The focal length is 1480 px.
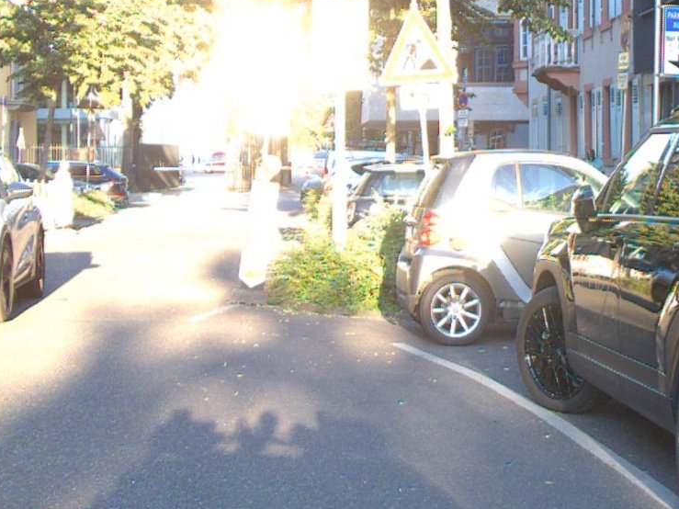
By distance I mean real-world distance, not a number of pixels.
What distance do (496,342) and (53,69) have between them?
103 feet

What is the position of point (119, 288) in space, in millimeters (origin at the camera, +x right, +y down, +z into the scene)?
(-2573, 378, 17788)

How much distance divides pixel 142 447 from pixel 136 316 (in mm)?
7020

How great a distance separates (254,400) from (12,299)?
5395mm

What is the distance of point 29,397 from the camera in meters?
9.52

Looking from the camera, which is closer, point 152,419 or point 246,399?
point 152,419

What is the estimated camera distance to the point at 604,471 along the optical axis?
717 centimetres

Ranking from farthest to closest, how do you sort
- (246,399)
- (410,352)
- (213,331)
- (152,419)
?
(213,331), (410,352), (246,399), (152,419)

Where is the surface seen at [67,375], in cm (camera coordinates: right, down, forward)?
(-185, 78, 1036)

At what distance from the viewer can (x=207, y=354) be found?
11.5 meters

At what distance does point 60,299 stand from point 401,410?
26.9 ft

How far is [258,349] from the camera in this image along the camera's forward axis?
11790 millimetres

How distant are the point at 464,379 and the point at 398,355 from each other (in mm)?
1361

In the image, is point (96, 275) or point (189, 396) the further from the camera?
point (96, 275)

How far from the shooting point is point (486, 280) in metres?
12.4

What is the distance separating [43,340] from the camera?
12.3 meters

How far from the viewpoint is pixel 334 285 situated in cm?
1520

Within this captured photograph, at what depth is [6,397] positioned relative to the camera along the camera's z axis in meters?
9.38

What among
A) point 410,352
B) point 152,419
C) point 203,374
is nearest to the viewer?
point 152,419

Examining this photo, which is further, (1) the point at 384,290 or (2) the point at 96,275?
(2) the point at 96,275

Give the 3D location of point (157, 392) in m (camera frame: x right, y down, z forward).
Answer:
(-1.14, 0.83, 9.58)

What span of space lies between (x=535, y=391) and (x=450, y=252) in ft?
8.75

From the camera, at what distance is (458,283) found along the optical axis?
12.2 meters
